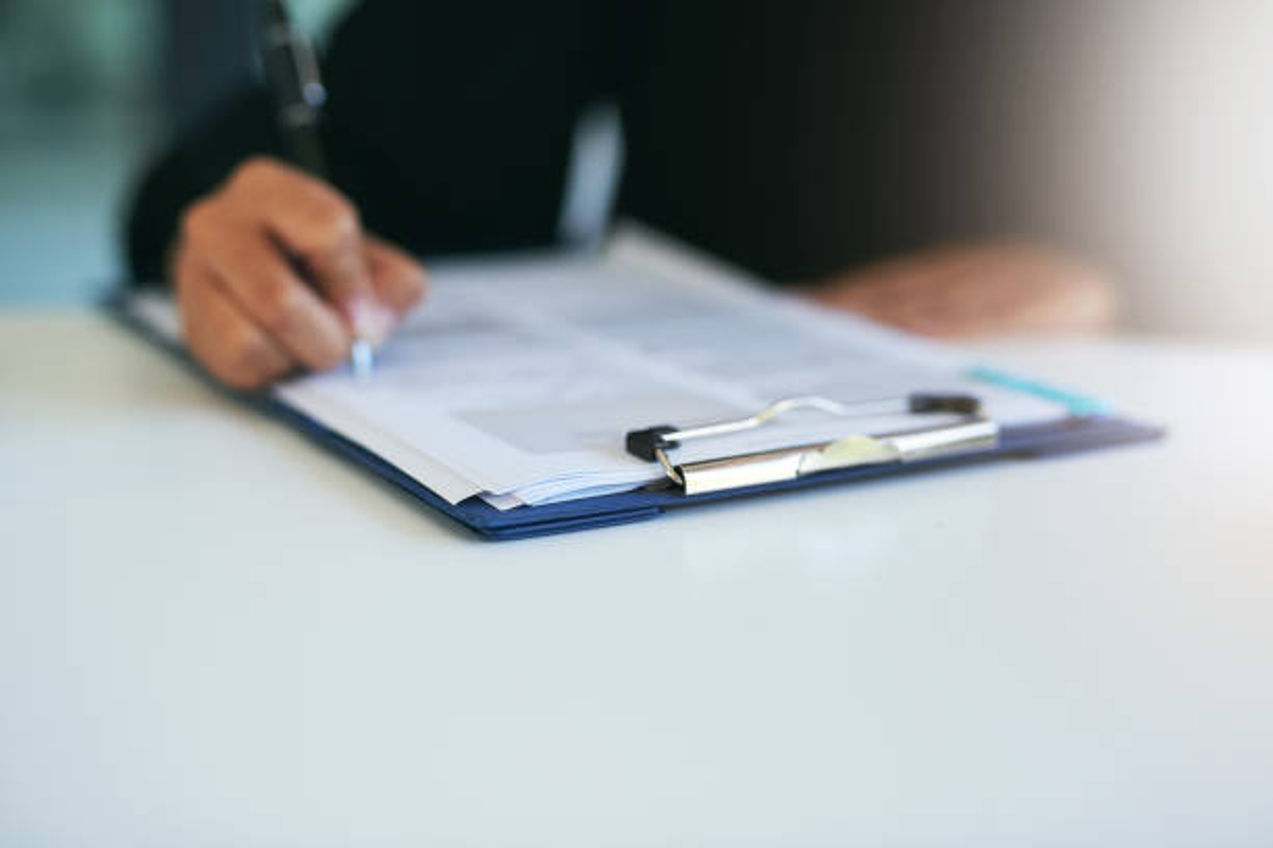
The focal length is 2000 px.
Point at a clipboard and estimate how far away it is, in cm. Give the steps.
Position in the image: (720, 474)
Opposite edges: (105, 308), (1161, 433)
Size in the image = sqrt((1161 - 105)^2 + (433 - 308)^2) = 1063 px
True size ≈ 32.8 cm
Distance from the camera = focal length * true size / size in the image = 2000 * 32.8 / 1063 = 61.7 cm
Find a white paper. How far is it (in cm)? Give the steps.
Position in the image: (612, 375)
Opposite edges: (281, 393), (1055, 406)
Size in the image = sqrt((1055 - 281)^2 + (406 - 393)^2) = 774 px
True size ≈ 27.6 cm
Distance from the camera = focal length * true size / size in the image = 2000 * 27.6 / 774 = 71.3 cm
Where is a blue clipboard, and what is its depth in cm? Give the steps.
Position in the image: (670, 499)
Opposite edges: (113, 308), (1161, 433)
Size in the image = sqrt((1161 - 113)^2 + (433 - 308)^2) = 1055 px
True size ≈ 30.9 cm
Distance from the camera = focal length * true size / size in the image = 2000 * 30.9 / 1055 = 58.6 cm
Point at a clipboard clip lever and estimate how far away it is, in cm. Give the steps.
Position in the image: (818, 452)
Opposite edges: (635, 456), (993, 422)
Size in the image = sqrt((993 - 635)^2 + (456 - 422)^2) = 360 px
True size ≈ 10.9 cm
Distance from the camera = focal length * true size / size in the image = 2000 * 10.9 / 360 = 60.6 cm
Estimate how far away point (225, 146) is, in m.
0.971
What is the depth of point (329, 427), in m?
0.647
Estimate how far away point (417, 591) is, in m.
0.543
